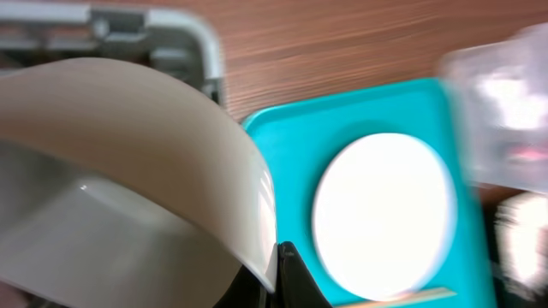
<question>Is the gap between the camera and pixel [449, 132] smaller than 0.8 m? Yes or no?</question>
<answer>yes</answer>
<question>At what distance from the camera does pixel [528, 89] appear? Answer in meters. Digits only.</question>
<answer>0.373</answer>
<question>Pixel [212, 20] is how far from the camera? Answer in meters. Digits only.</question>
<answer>0.271</answer>
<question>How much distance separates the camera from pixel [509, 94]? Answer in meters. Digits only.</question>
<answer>0.378</answer>
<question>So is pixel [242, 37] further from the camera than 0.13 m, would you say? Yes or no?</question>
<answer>yes</answer>
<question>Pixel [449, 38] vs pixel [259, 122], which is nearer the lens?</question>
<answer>pixel [259, 122]</answer>
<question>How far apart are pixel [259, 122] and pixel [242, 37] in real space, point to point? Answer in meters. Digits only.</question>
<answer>0.089</answer>
